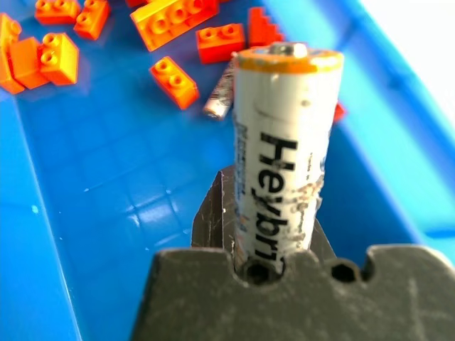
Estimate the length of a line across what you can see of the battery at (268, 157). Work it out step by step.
Actual size ≈ 2.0 cm
Opposite edges: (235, 156), (324, 160)
Size in pixels = √((324 - 235)² + (160 - 156)²) = 89 px
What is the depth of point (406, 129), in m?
0.145
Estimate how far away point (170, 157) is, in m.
0.184
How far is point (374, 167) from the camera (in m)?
0.161
